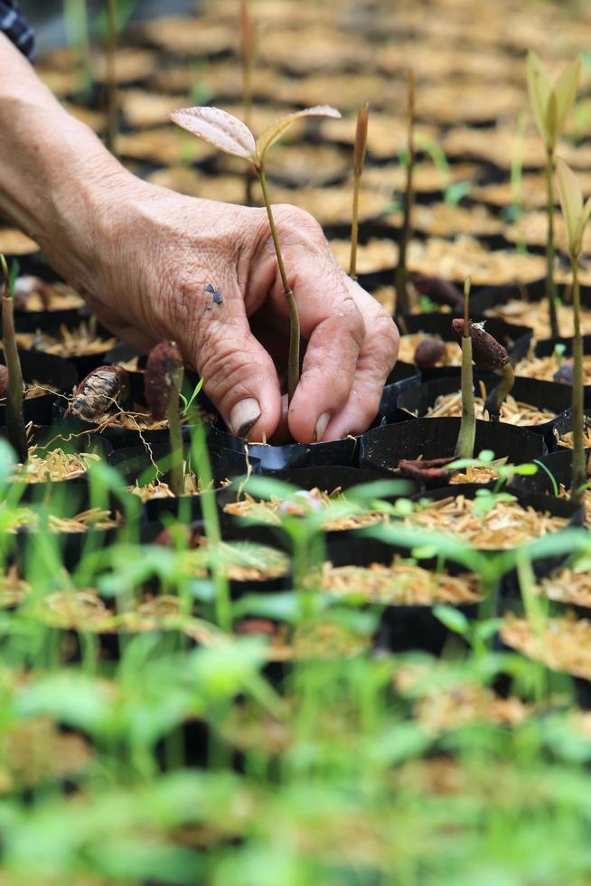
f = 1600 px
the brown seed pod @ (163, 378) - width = 1.5 cm.
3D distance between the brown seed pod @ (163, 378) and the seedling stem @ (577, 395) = 17.2 cm.
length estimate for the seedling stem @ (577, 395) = 10.4 cm.
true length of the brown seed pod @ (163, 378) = 3.2 cm.
